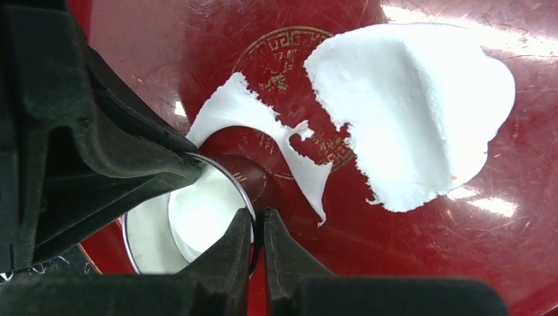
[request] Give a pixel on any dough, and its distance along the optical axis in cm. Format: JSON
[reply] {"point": [407, 107], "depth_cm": 14.0}
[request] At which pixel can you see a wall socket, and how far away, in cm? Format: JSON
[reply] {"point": null, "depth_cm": null}
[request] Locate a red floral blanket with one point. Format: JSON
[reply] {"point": null}
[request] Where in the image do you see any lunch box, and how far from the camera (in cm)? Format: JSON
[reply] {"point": null, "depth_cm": null}
